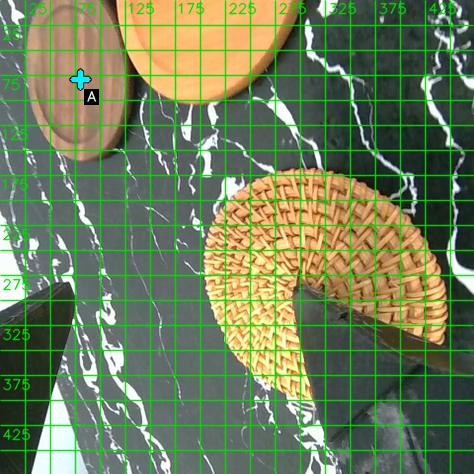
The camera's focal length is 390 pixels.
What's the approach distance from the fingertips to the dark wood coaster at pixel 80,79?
Approx. 11.5 cm
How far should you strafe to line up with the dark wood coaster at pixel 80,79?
Left: 5.6 cm
